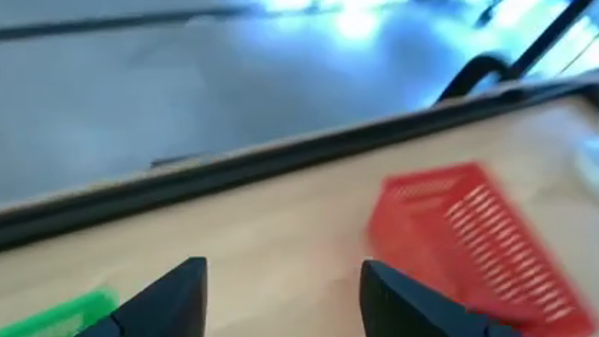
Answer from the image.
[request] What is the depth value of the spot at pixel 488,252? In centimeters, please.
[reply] 41.0 cm
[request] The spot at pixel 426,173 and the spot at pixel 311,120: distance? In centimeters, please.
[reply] 138.9 cm
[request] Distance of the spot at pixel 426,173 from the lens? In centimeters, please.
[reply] 38.6 cm
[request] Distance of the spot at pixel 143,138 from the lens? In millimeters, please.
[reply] 1421 mm
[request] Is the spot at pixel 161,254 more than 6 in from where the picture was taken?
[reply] yes
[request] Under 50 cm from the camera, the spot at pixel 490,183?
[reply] yes
